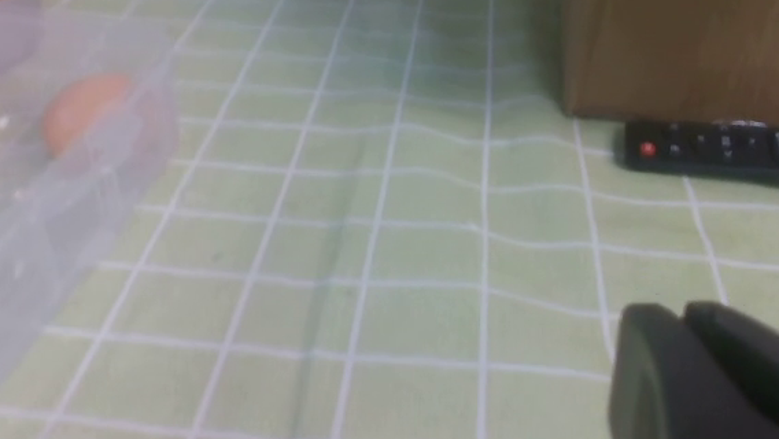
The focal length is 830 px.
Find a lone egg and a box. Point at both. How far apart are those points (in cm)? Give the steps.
Lone egg: at (84, 107), depth ~ 36.7 cm
Box: at (29, 210), depth ~ 27.6 cm
Offset in the image plane ~ 4.6 cm
Depth offset = 36.7 - 27.6 = 9.1 cm
Distance = sqrt(offset in the image plane**2 + depth offset**2) = sqrt(4.6**2 + 9.1**2) = 10.2 cm
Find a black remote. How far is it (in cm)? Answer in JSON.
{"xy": [719, 148], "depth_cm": 40.1}
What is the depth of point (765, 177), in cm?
38.7
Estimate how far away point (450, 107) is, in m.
0.446
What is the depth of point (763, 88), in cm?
40.2
